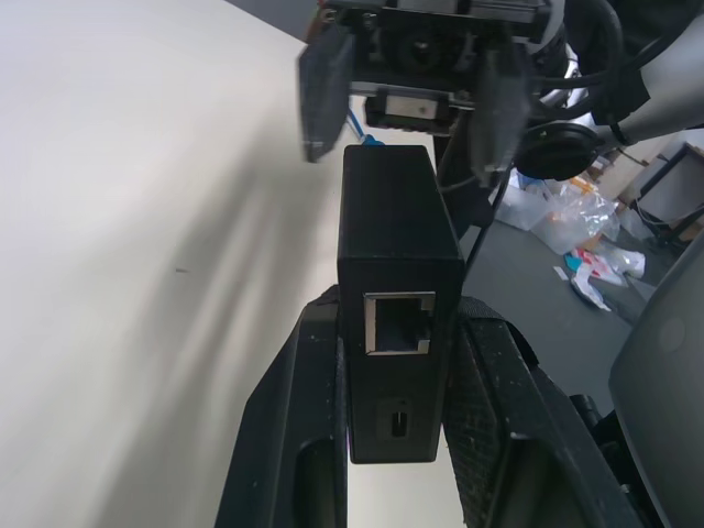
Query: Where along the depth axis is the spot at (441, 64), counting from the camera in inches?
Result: 6.0 inches.
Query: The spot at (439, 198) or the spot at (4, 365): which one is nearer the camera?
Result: The spot at (439, 198).
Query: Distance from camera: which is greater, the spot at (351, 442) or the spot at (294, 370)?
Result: The spot at (351, 442).
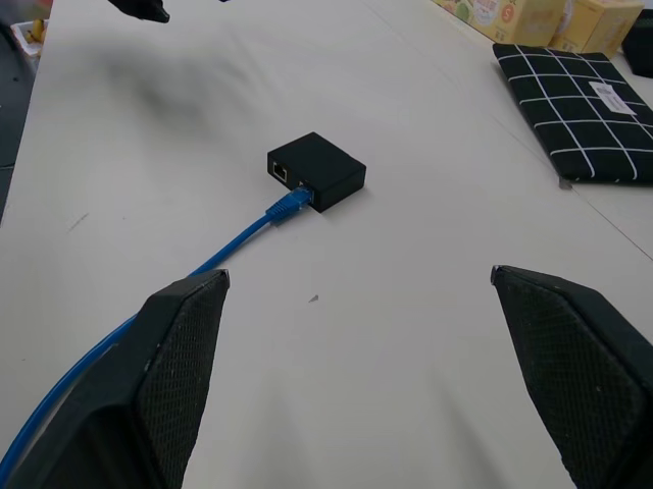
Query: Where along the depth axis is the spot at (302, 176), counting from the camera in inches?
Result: 10.2 inches.
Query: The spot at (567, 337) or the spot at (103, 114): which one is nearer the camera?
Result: The spot at (567, 337).
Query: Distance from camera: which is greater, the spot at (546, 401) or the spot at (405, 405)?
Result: The spot at (405, 405).
